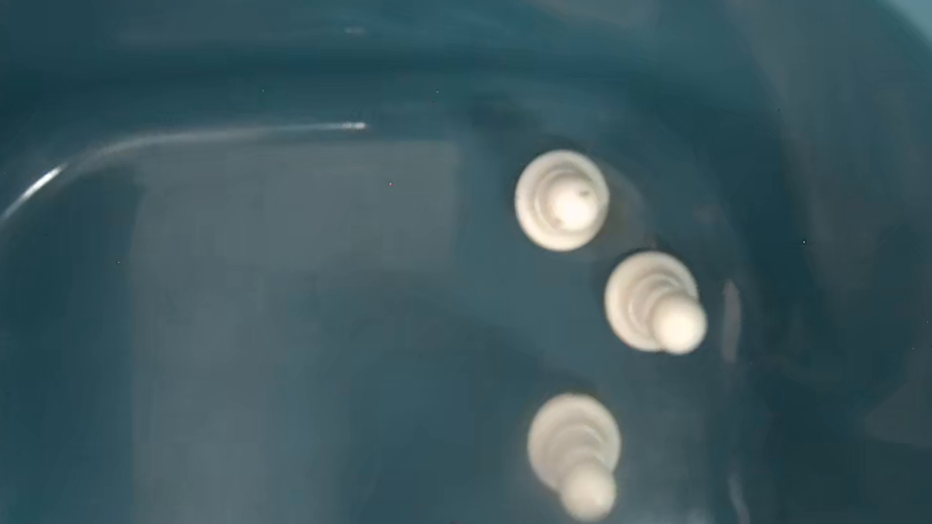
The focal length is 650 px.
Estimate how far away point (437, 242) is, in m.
0.11
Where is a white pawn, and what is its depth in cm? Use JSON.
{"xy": [560, 199], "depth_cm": 11.0}
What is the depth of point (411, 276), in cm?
11.4
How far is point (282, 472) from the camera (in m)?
0.11
